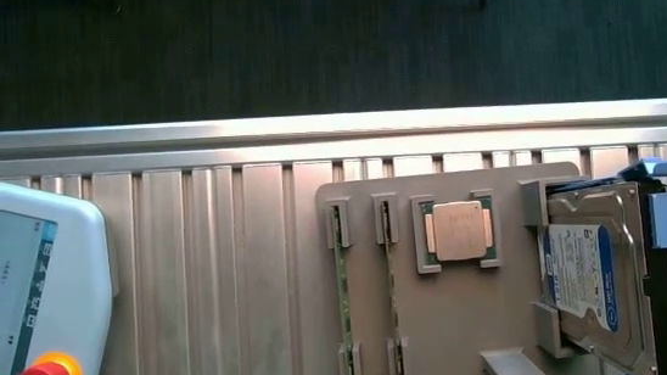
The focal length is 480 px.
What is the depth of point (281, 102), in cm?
123.9
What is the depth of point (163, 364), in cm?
37.2
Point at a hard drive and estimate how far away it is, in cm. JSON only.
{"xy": [615, 279], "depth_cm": 25.5}
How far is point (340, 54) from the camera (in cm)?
125.6
